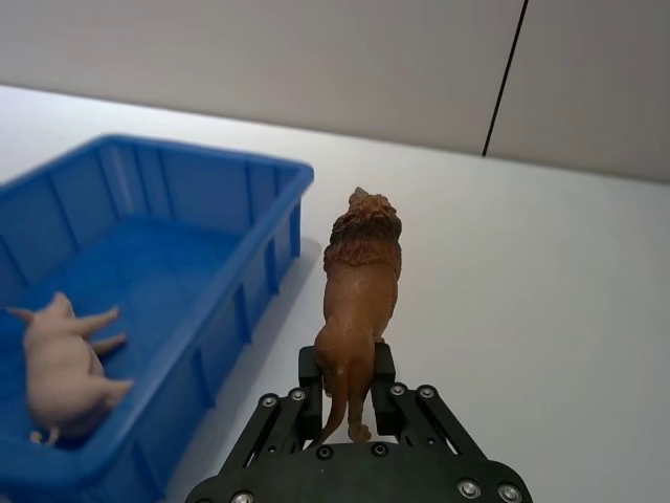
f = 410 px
What is the Euclidean distance between the point at (449,316) and the point at (601,231)? Use centimeters. The Euclidean distance from the point at (449,316) to the point at (601,231) measures 21.3 cm.
Need depth of the brown doll at (358,304) from the camera. Use centimeters. The brown doll at (358,304) sits 16.2 cm from the camera.
